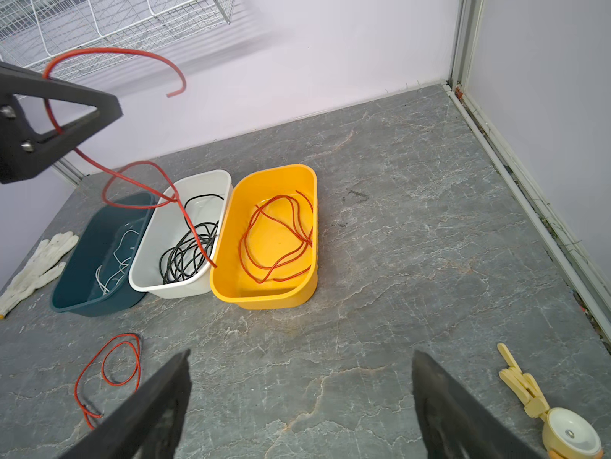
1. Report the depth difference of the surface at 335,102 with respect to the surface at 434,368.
The gap is 23.6 in.
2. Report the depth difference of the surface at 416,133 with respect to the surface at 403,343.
The gap is 7.8 in.
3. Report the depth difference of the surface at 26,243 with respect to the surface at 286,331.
The gap is 13.8 in.
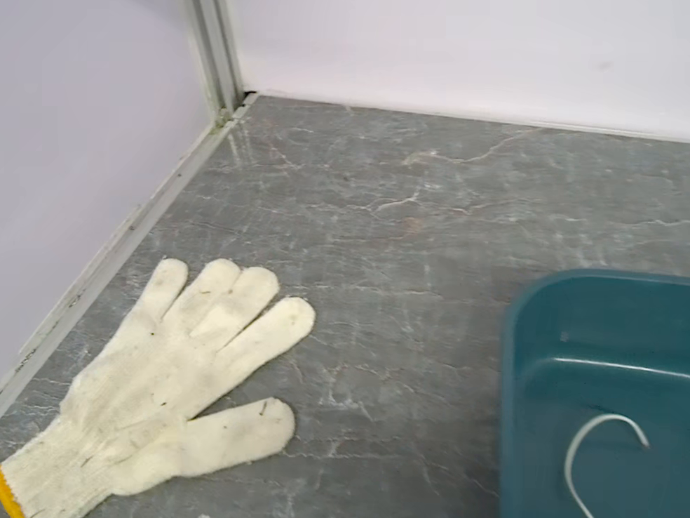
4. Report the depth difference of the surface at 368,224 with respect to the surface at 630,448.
The gap is 5.5 in.
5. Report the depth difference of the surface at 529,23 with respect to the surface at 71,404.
The gap is 6.6 in.
